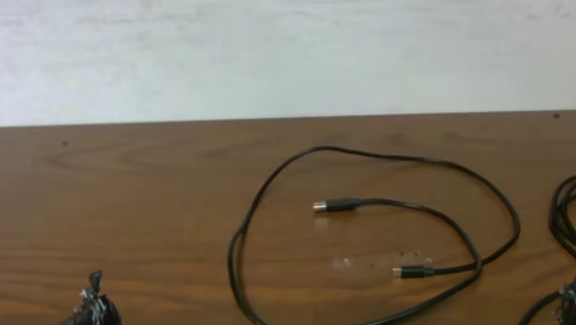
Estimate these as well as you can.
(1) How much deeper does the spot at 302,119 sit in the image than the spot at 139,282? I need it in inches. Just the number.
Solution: 10.1
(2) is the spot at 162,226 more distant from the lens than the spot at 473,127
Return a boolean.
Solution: False
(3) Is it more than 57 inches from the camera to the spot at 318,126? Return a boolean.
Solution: False
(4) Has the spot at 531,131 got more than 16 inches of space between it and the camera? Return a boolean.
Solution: True
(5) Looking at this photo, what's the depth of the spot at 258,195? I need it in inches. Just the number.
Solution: 17.6
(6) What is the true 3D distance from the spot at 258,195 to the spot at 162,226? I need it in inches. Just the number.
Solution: 3.8
